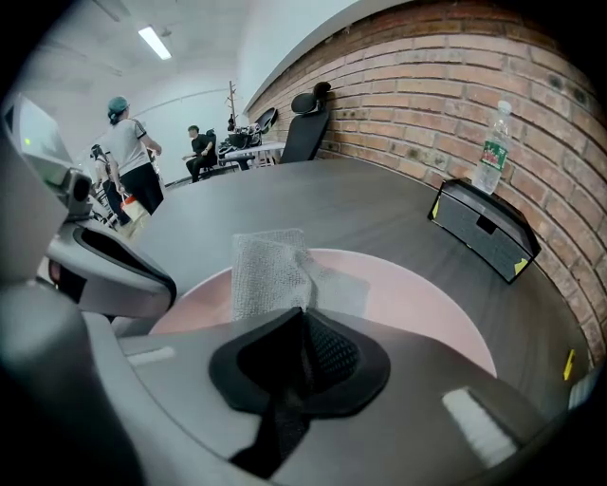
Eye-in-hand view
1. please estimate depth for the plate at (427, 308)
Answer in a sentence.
Measured from the camera, the plate at (427, 308) is 8.4 cm away.
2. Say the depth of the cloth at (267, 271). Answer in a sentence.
As far as I can tell, the cloth at (267, 271) is 12.4 cm from the camera.
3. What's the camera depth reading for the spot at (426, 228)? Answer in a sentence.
The range from the camera to the spot at (426, 228) is 20.7 cm.
